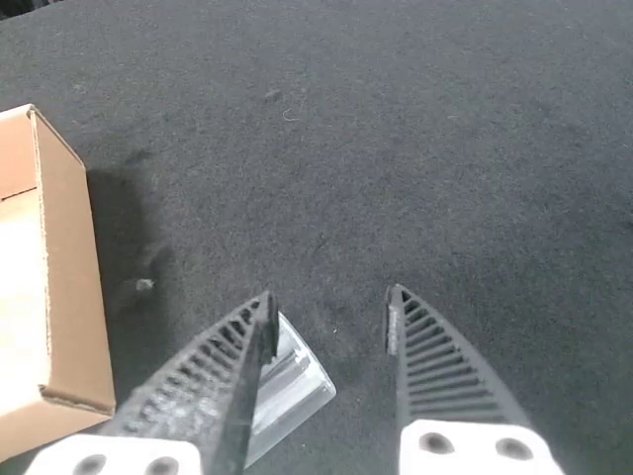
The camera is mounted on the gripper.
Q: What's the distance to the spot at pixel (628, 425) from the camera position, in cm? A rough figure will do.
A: About 17 cm
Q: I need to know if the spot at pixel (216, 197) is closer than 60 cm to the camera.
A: Yes
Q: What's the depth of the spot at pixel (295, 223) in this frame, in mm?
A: About 229 mm
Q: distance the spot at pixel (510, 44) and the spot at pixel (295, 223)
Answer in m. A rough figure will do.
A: About 0.17 m
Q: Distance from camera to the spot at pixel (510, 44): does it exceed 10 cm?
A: Yes
